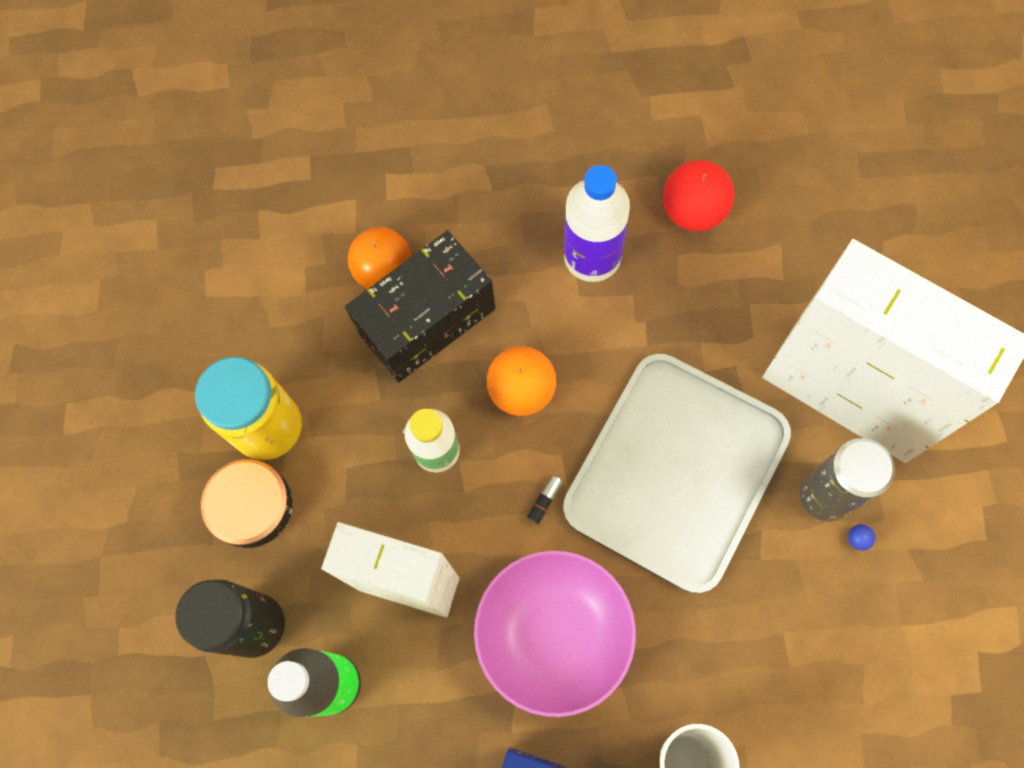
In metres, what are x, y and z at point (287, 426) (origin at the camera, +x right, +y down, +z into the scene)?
(-0.222, 0.042, 0.994)

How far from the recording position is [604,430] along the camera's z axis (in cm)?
102.3

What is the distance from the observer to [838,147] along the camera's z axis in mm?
1124

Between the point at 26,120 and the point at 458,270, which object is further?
the point at 26,120

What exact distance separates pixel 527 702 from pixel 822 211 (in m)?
0.608

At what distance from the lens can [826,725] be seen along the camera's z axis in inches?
37.13

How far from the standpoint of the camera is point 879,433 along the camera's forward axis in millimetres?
990

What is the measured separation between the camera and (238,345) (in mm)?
1076

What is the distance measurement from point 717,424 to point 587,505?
0.158m

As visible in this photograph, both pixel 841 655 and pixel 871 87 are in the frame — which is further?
pixel 871 87

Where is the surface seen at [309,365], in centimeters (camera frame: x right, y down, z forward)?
(-21.5, -2.0, 106.7)

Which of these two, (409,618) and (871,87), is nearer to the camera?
(409,618)

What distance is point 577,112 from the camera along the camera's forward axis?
1.148 m

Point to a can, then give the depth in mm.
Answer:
(847, 479), 877 mm

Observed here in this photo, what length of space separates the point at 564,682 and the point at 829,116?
2.254ft

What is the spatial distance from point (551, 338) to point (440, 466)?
0.184m

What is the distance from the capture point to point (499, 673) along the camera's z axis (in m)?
0.943

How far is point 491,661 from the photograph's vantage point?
94.5cm
